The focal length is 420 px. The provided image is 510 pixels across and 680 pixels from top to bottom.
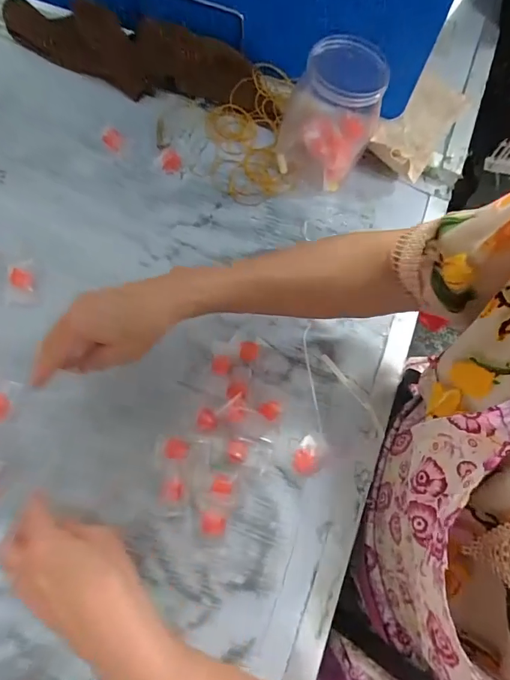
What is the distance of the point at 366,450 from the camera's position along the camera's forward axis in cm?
41.6

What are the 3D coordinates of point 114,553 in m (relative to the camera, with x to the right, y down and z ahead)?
(-0.095, 0.145, 0.283)

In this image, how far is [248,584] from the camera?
1.223ft

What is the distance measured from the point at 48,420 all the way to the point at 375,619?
36.2 cm

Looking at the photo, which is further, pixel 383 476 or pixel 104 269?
pixel 104 269

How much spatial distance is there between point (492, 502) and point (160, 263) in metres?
0.379

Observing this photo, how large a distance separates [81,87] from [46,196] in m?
0.159

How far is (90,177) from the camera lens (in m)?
0.494

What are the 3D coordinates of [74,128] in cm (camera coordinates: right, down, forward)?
(-22.4, -26.3, 51.6)

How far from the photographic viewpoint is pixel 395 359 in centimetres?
45.0

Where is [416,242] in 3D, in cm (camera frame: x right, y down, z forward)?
(12.6, -7.6, 32.5)

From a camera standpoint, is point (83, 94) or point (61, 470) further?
point (83, 94)

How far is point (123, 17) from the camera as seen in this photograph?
53.8cm

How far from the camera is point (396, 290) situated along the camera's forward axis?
349 millimetres

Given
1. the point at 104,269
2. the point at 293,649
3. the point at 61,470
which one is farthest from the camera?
the point at 104,269

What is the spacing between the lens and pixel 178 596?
0.368 meters

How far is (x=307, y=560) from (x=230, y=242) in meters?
0.338

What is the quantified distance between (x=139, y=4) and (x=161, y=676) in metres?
0.681

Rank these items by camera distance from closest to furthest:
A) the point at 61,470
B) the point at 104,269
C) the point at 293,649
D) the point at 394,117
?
the point at 293,649, the point at 61,470, the point at 104,269, the point at 394,117

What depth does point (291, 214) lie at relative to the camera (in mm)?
491

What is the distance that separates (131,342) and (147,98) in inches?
14.63

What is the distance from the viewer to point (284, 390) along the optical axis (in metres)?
0.430

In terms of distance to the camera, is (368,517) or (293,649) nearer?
(293,649)
